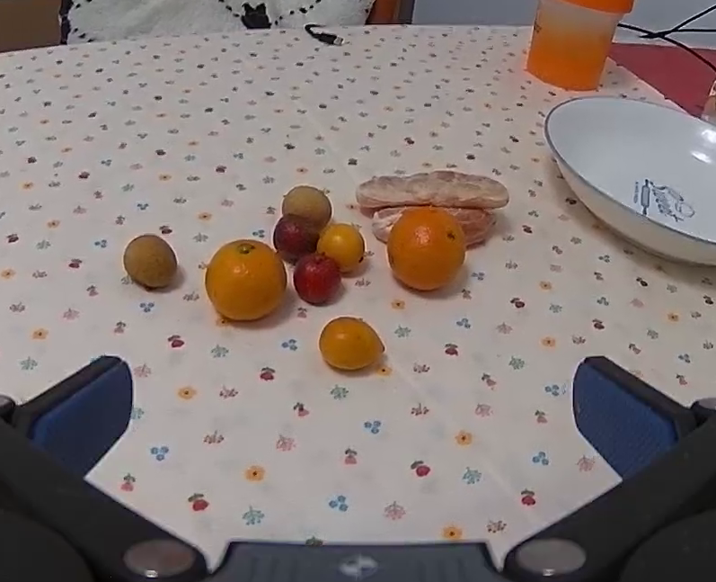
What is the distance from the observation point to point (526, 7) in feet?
4.807

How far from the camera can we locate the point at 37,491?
7.2 centimetres

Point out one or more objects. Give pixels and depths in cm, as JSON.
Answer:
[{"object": "tablecloth", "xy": [48, 179], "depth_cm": 37.9}, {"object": "fruits", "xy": [313, 264], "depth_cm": 32.2}]

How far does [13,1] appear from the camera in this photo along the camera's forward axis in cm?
137.2

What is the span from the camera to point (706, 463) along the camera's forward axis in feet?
0.259

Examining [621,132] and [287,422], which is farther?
[621,132]

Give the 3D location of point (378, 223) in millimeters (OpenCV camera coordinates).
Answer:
(11, -37, 371)

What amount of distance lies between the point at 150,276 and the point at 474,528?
187 millimetres

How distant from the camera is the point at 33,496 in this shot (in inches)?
2.80

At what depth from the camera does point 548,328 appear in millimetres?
333

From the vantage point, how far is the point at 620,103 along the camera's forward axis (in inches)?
19.19

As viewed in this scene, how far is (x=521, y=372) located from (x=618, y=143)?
25.9 centimetres

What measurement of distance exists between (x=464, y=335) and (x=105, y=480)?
0.587 feet

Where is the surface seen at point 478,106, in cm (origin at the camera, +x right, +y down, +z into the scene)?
(9.9, -14.9, 52.8)

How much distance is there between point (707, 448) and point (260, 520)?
0.604 feet

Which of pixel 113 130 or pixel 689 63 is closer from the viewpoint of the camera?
pixel 113 130

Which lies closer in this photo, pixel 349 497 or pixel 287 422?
pixel 349 497

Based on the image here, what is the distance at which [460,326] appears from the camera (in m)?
0.328
